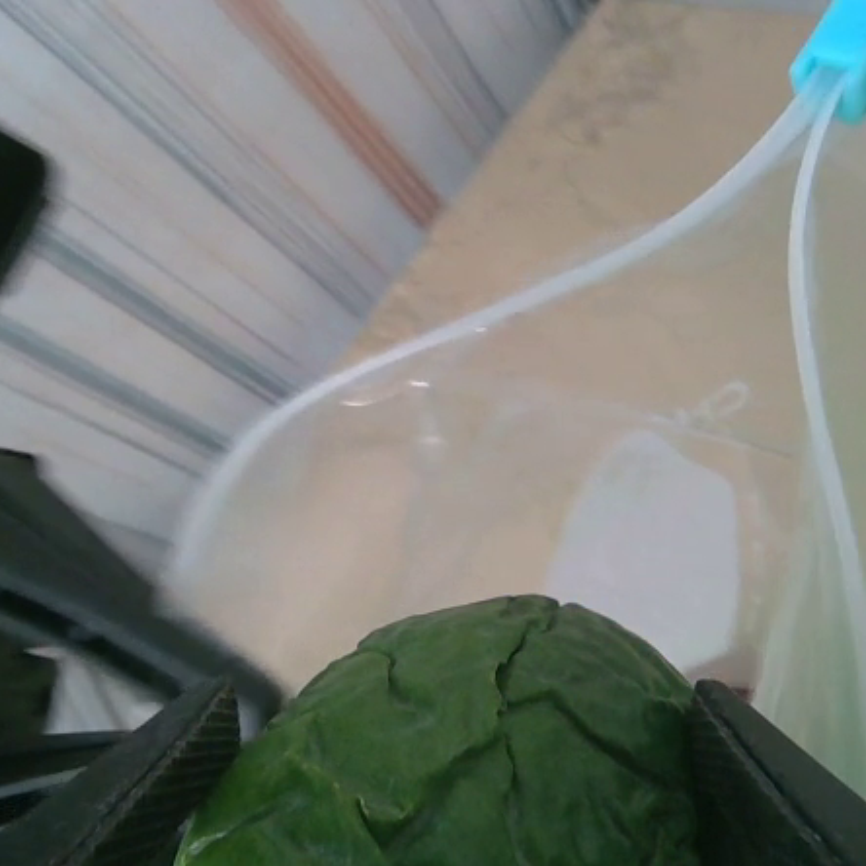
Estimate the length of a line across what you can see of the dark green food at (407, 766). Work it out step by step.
Physical size ~ 5.2 cm
Edge pixels: (235, 766), (685, 766)
Size in the image = 685 - 235 = 450 px
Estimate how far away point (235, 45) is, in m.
0.559
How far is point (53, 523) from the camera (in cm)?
12.7
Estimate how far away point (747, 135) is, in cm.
53.5
